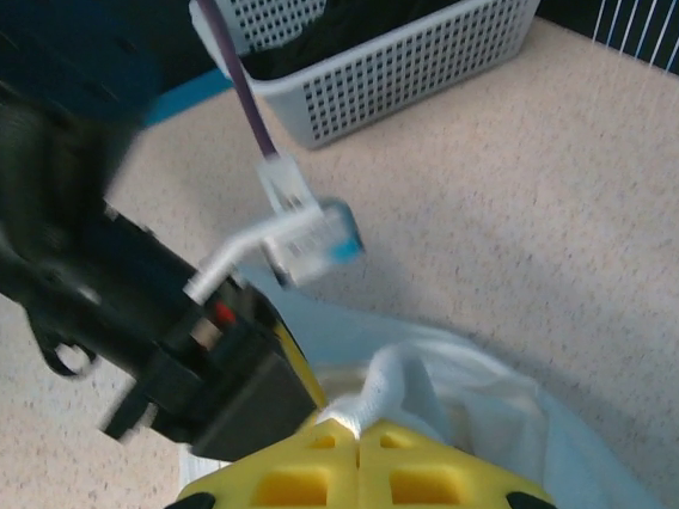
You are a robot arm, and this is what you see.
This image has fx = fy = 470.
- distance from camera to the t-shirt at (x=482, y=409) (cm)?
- Approximately 26.9 cm.
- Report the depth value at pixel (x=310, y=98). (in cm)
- The camera is 43.0 cm from pixel (x=310, y=98).
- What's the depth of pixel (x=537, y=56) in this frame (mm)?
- Roughly 527 mm from the viewpoint.
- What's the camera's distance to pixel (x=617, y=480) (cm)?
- Maybe 24.5 cm.
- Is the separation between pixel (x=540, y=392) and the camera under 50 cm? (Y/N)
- Y
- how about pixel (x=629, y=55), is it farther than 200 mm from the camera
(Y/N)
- Y
